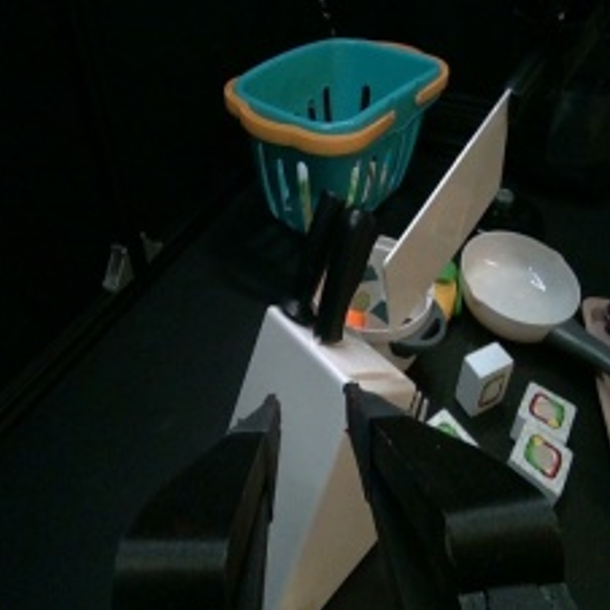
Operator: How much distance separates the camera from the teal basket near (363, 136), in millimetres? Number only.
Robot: 431
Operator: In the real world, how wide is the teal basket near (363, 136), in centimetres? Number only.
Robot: 25.5
